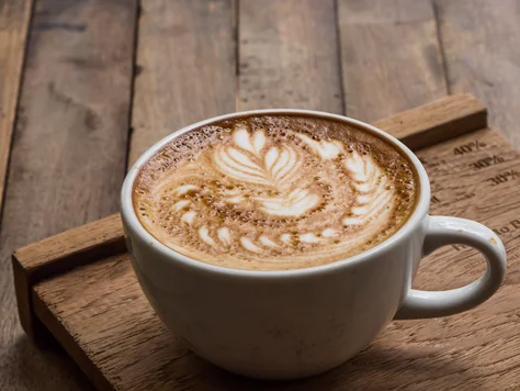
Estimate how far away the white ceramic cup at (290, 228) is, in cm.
56.0
